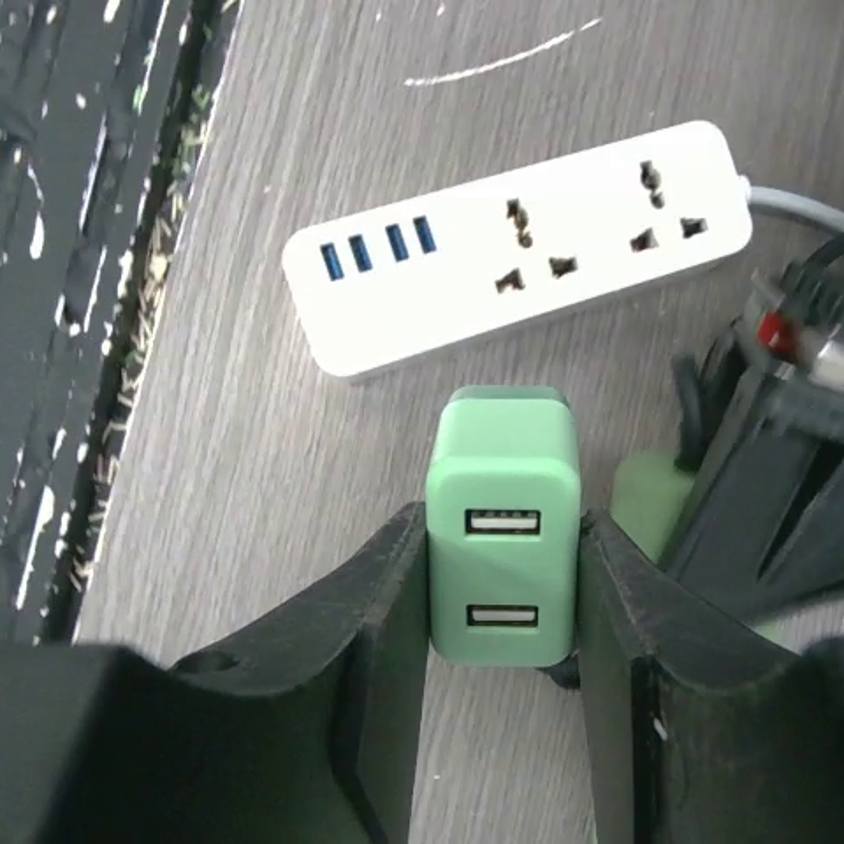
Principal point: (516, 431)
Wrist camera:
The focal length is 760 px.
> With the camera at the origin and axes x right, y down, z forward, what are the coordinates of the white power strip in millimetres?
(1, -61, 253)
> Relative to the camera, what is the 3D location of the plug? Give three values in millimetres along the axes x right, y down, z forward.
(-2, 7, 122)
